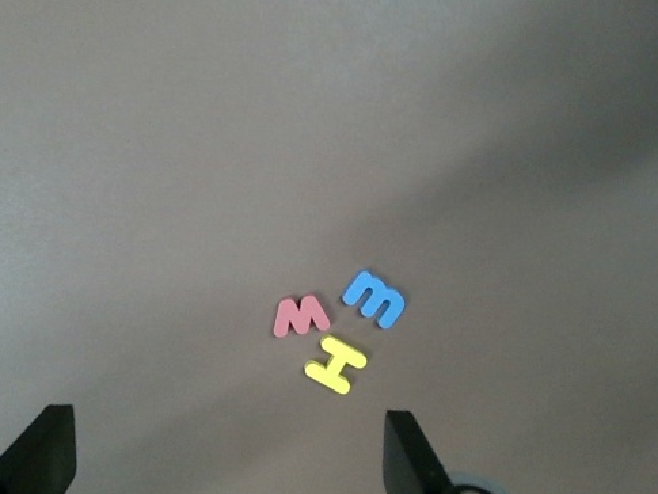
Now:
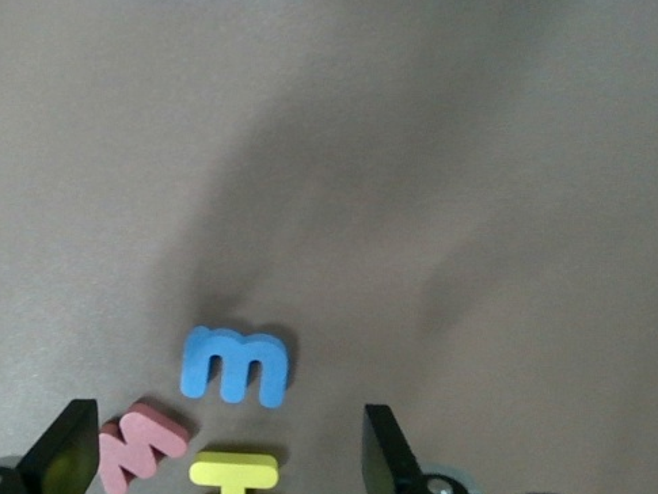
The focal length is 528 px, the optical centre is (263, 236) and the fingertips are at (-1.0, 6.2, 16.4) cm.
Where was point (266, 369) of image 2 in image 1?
[391, 307]
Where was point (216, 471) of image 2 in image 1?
[335, 347]
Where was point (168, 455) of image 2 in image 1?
[318, 327]
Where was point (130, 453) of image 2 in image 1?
[298, 317]
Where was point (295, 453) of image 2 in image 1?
[382, 355]
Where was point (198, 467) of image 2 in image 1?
[327, 340]
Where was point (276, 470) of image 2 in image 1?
[367, 360]
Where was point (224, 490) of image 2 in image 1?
[334, 358]
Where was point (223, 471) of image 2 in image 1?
[339, 348]
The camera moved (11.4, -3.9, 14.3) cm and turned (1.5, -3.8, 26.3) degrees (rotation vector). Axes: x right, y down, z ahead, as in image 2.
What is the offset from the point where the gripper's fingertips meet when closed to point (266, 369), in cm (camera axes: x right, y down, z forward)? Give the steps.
In image 1: (391, 307)
Lens distortion: small
Corrected for the turn = (391, 307) rotated by (-1.5, 3.8, -26.3) degrees = (450, 249)
Disparity in x = 450 - 266 = 184 px
Pixels from centre = 450 - 263 = 187 px
Depth = (focal length * move right - pixels from centre * move ahead) / disparity = (528 * 11.4 - 187 * 14.3) / 184 = (6019.2 - 2674.1) / 184 = 3345.1 / 184 = 18.2 cm
Right of the camera = (x - centre x) * depth / focal length = (266 - 263) * 18.2 / 528 = 0.1 cm
Down from the camera = (y - centre y) * depth / focal length = (369 - 236) * 18.2 / 528 = 4.6 cm
From the fingertips = (right, down, depth) - fingertips = (0.1, 4.6, 18.2) - (-1.0, 6.2, 16.4) = (1.1, -1.6, 1.8) cm
Between the fingers? no
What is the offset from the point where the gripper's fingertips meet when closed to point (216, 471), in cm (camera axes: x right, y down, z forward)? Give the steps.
In image 1: (335, 347)
Lens distortion: small
Corrected for the turn = (335, 347) rotated by (-1.5, 3.8, -26.3) degrees = (416, 310)
Disparity in x = 416 - 216 = 200 px
Pixels from centre = 416 - 263 = 153 px
Depth = (focal length * move right - pixels from centre * move ahead) / disparity = (528 * 11.4 - 153 * 14.3) / 200 = (6019.2 - 2187.9) / 200 = 3831.3 / 200 = 19.2 cm
Right of the camera = (x - centre x) * depth / focal length = (216 - 263) * 19.2 / 528 = -1.7 cm
Down from the camera = (y - centre y) * depth / focal length = (471 - 236) * 19.2 / 528 = 8.5 cm
From the fingertips = (right, down, depth) - fingertips = (-1.7, 8.5, 19.2) - (-1.0, 6.2, 16.4) = (-0.7, 2.3, 2.8) cm
Between the fingers? no
